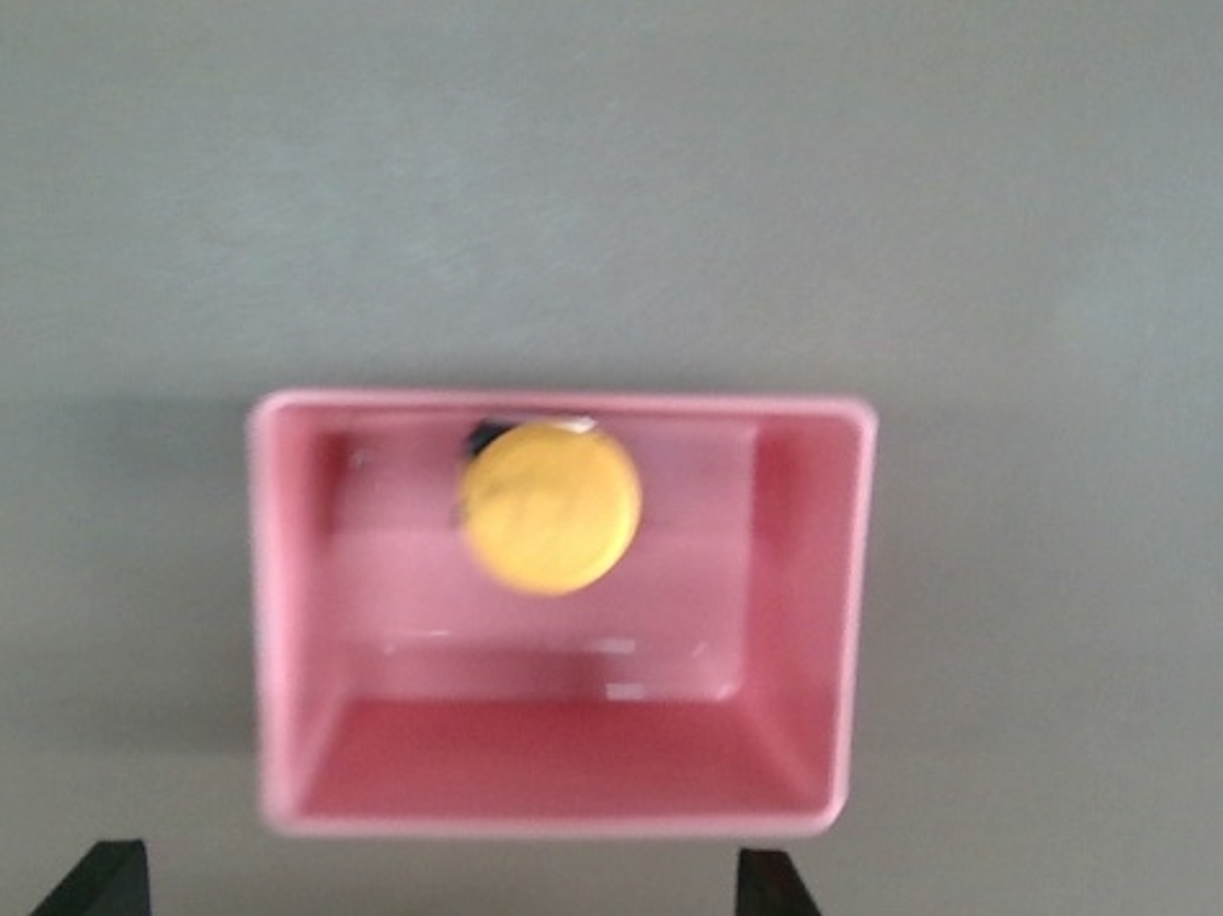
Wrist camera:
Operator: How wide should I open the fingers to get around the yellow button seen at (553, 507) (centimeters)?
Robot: 4.1 centimeters
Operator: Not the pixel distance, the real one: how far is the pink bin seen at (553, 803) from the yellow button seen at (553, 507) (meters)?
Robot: 0.085 meters
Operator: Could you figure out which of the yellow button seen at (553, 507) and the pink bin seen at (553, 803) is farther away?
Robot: the pink bin
